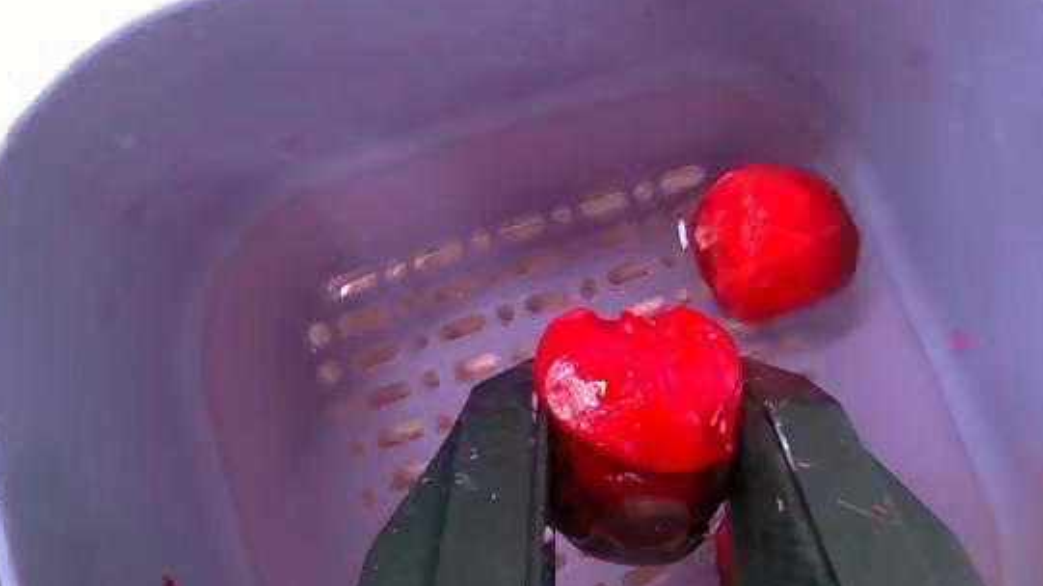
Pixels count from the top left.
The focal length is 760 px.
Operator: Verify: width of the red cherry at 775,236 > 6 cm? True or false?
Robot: false
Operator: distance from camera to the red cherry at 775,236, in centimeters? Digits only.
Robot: 13.2
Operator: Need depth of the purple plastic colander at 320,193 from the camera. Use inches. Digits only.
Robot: 5.4
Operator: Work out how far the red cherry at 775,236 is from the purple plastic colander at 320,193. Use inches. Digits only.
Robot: 3.2
